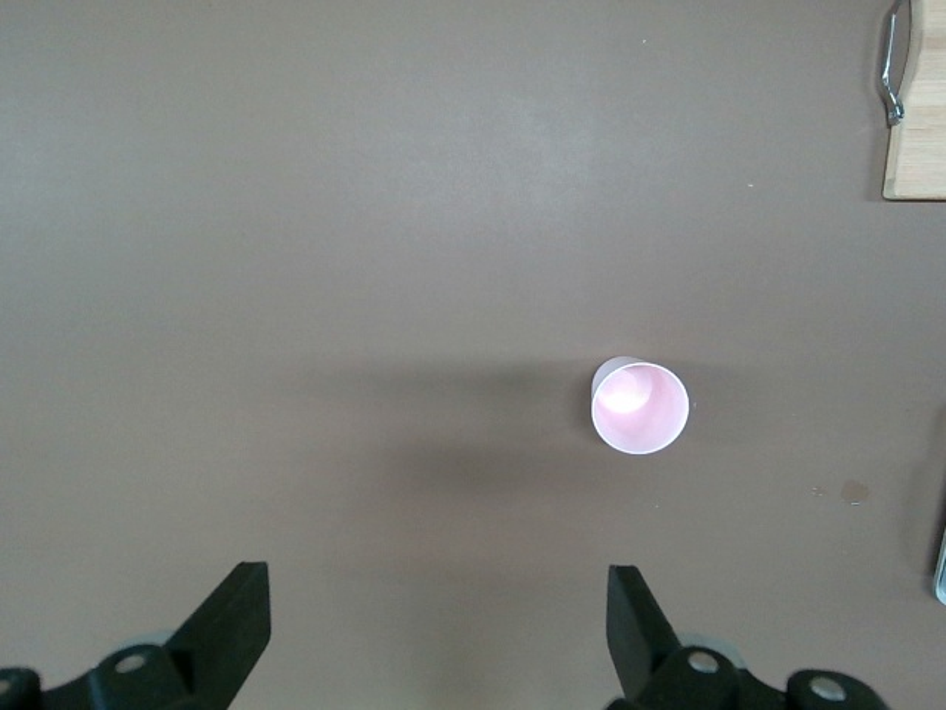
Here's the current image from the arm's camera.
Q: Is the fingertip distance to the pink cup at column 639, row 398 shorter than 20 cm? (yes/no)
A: no
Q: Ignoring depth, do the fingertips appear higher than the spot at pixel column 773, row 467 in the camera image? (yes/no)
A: no
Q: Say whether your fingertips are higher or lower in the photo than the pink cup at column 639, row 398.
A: lower
